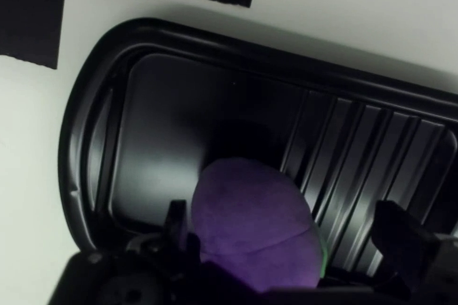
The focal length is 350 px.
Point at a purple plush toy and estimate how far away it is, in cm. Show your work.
Position in the image: (256, 229)
Opposite edges: (194, 229), (312, 219)
Size in pixels = √((312 - 194)² + (229 - 219)²) = 118 px
True size ≈ 6.3 cm
Distance = focal length × true size / size in pixels = 350 × 6.3 / 118 = 18.7 cm
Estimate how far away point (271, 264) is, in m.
0.174
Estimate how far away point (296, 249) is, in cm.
17.5
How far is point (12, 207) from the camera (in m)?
0.247
